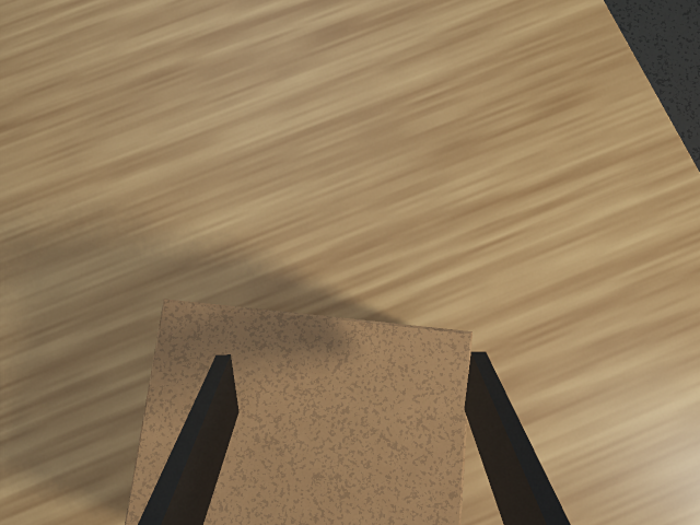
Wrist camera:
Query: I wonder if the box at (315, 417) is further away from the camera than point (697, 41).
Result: no
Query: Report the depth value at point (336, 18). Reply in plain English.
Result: Measured from the camera, point (336, 18) is 0.249 m away.
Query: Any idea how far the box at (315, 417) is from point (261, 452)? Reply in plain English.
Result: Between the box at (315, 417) and point (261, 452), the distance is 0.019 m.
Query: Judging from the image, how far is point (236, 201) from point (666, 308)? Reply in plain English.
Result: Point (236, 201) and point (666, 308) sit about 0.226 m from each other.
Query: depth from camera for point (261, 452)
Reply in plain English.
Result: The camera depth at point (261, 452) is 0.129 m.
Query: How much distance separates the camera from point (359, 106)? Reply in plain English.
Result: The distance from the camera to point (359, 106) comes out to 0.240 m.
